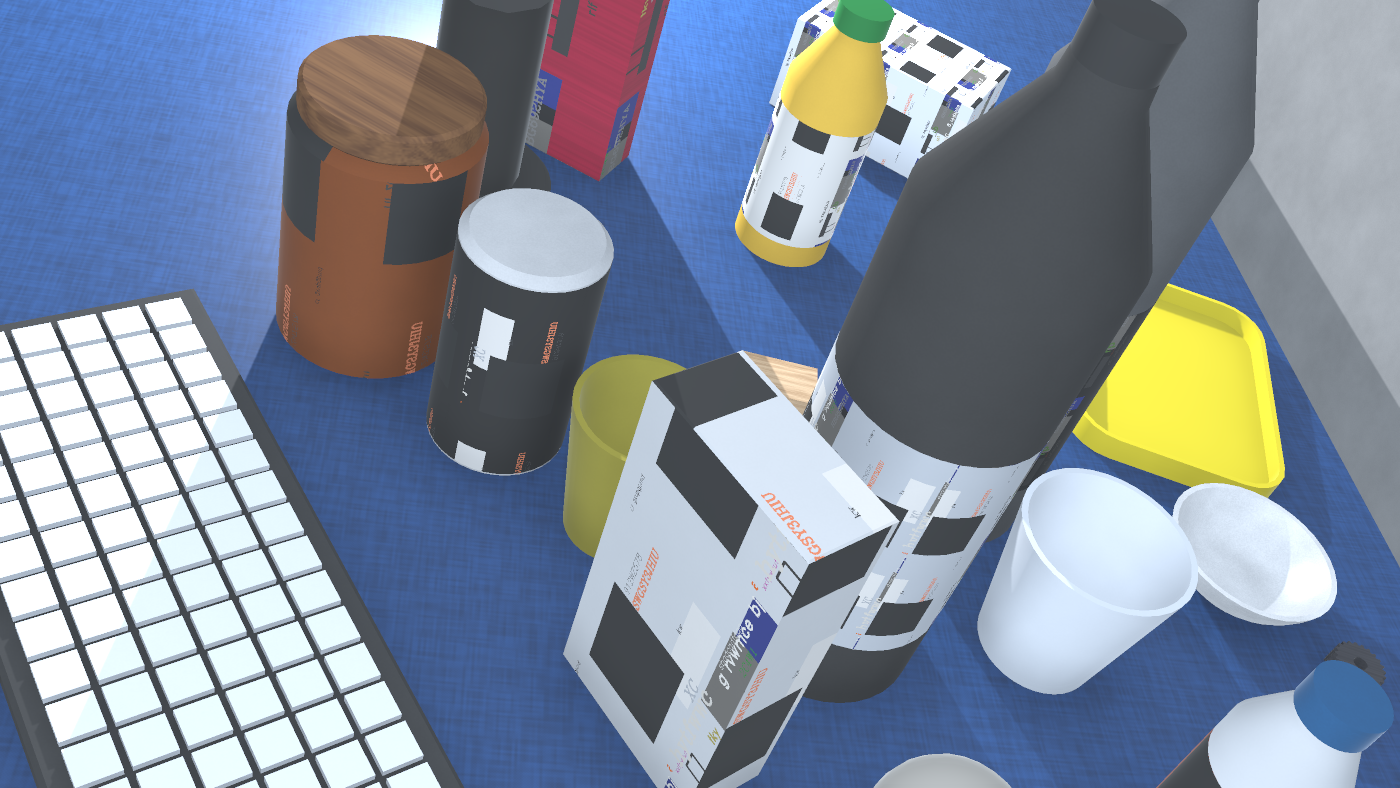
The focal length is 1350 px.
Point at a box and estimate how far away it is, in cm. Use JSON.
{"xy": [720, 574], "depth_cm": 45.5}
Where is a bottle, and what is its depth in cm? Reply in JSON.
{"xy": [988, 321], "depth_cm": 43.6}
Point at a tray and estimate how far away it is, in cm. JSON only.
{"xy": [1191, 398], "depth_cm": 80.3}
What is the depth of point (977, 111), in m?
0.87
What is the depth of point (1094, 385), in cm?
60.6
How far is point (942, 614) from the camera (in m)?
0.64
